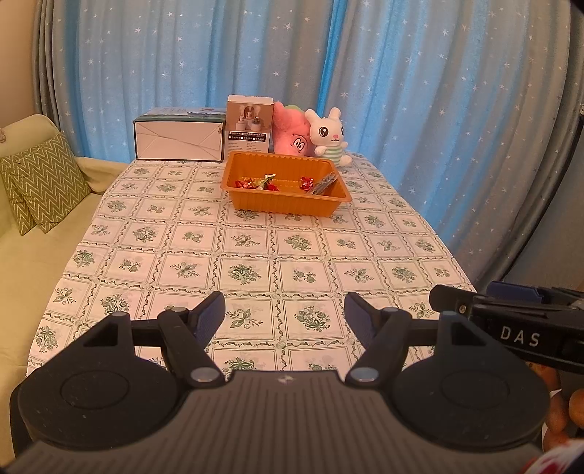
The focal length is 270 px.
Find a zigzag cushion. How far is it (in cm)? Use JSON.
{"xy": [53, 191], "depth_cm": 90.3}
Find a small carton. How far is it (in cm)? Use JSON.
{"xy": [248, 127], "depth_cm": 75.0}
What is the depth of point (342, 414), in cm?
4.7
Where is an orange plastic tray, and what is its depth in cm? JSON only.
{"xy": [291, 199], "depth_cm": 56.6}
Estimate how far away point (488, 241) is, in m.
1.109
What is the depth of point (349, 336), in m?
0.376
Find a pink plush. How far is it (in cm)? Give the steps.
Pixel: (291, 129)
Edges: (272, 128), (310, 128)
Apparent size = 310 - 272 = 38 px
Physical size ~ 11.4 cm
Depth = focal length * physical size / apparent size = 270 * 11.4 / 38 = 81.0 cm
